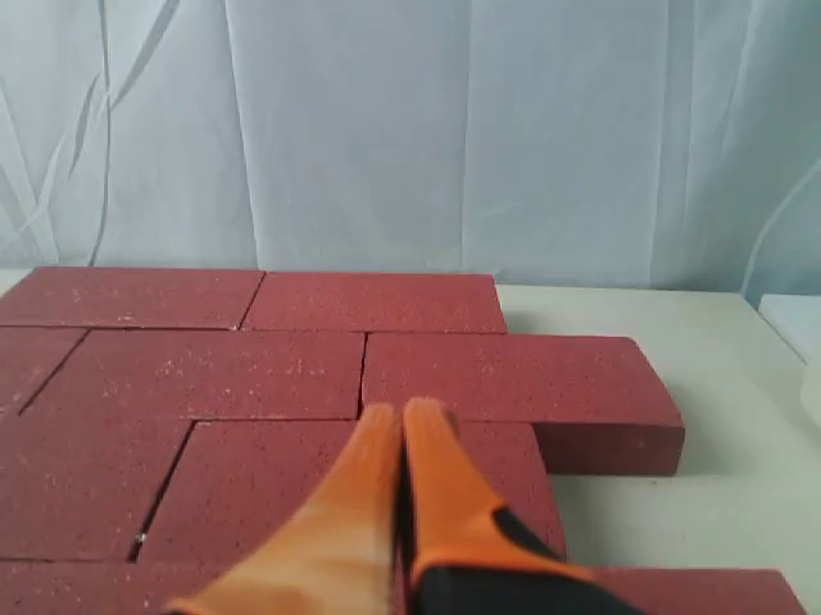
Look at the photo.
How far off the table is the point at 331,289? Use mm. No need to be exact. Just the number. 51
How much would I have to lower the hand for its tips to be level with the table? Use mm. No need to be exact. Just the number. 259
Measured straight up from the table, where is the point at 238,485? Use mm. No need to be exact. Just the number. 49
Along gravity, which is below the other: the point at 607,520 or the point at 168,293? point at 607,520
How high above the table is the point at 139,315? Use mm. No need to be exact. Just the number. 50
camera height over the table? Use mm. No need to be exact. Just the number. 342
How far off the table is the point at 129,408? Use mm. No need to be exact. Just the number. 49
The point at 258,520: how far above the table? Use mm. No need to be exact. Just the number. 49
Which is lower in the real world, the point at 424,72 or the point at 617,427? point at 617,427
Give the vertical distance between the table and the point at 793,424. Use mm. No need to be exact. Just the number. 0
